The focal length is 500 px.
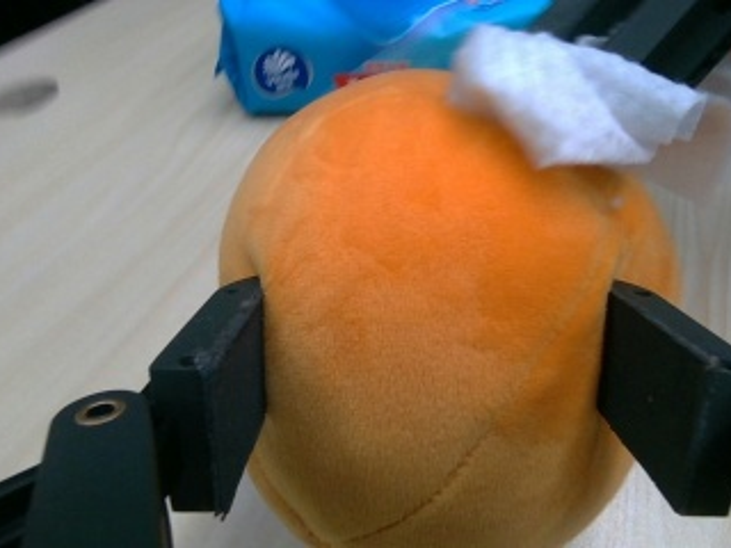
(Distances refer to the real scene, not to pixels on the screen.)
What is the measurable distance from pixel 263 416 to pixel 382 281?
0.031 metres

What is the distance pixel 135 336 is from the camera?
215 millimetres

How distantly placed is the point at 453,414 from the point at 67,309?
0.213m

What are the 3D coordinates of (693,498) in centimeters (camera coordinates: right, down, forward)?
(4.6, 3.2, 6.7)

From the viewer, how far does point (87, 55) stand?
0.407 metres

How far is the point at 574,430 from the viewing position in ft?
0.270

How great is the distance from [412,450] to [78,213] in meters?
0.263

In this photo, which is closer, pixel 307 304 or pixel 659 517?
pixel 307 304

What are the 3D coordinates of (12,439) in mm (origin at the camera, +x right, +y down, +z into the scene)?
(-131, 62, 189)

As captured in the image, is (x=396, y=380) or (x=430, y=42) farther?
(x=430, y=42)

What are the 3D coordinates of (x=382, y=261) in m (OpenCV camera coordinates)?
(0.003, -0.002, 0.079)

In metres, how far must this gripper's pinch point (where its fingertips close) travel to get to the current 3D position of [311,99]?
0.225

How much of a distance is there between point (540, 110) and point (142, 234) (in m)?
0.226

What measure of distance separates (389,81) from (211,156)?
0.743ft

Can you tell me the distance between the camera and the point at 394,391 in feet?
0.250

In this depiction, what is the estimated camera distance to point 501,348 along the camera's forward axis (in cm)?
7.6

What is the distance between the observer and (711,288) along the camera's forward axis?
20.5 centimetres

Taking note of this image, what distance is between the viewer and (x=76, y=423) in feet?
0.204

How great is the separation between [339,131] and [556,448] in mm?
66

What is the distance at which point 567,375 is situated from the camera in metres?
0.080

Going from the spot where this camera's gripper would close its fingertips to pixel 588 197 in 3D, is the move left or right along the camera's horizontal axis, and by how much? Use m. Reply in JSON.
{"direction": "right", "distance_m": 0.030}

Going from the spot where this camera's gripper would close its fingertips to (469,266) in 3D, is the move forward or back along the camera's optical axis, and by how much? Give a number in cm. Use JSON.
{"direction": "back", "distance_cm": 3.6}

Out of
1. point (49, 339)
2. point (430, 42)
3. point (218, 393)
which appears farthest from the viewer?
point (430, 42)

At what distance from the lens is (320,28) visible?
276 mm

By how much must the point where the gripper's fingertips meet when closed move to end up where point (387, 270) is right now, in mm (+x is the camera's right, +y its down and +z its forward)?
(-11, -8, -34)

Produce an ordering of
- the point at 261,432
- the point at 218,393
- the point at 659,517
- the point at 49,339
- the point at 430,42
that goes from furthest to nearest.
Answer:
the point at 430,42 → the point at 49,339 → the point at 659,517 → the point at 261,432 → the point at 218,393
